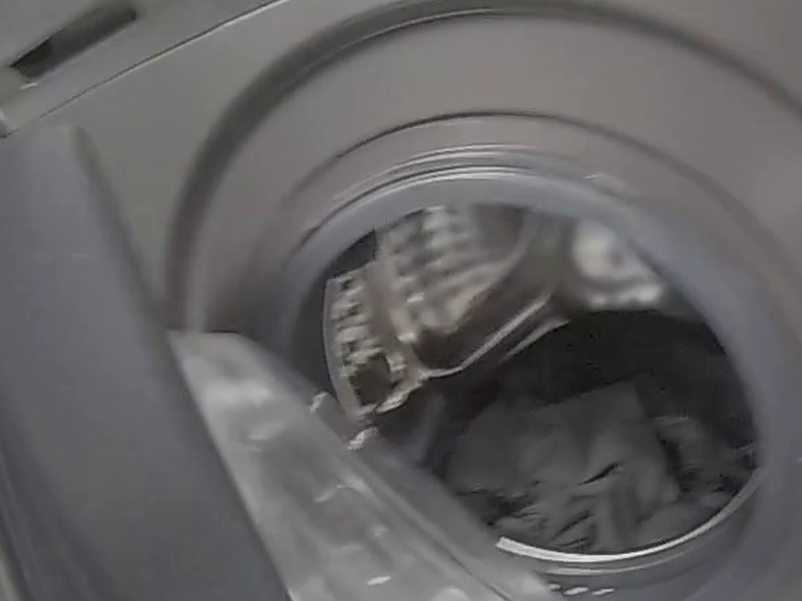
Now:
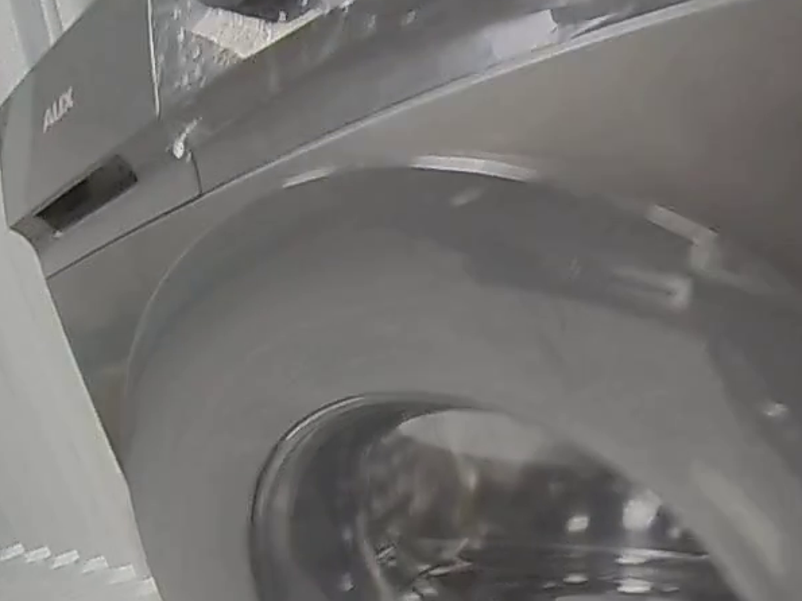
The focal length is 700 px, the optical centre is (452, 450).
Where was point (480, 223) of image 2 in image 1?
[512, 41]
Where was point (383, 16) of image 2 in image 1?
out of view
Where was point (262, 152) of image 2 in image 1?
out of view
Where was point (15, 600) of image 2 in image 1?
out of view
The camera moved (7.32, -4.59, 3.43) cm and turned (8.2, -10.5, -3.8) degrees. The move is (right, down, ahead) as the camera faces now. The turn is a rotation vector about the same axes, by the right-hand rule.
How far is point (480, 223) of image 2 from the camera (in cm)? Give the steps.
Match in image 1: (512, 41)
Lens distortion: too large to triangulate
Depth by eye ≈ 23.8 cm
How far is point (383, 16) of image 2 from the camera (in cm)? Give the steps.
Match in image 1: out of view, so can't triangulate
Depth by eye ≈ 21.0 cm
